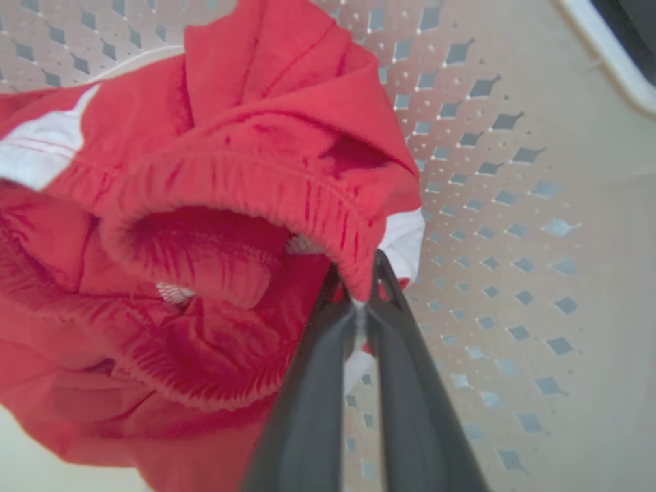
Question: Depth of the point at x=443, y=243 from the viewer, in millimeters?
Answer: 133 millimeters

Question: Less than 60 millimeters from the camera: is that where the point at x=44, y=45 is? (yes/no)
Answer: no

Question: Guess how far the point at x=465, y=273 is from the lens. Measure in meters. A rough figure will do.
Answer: 0.13 meters

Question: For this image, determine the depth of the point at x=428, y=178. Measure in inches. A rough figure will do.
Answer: 5 inches

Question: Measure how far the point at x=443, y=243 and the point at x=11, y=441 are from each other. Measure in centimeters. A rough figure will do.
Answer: 21 centimeters

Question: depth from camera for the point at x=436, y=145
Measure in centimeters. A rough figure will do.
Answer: 12 centimeters

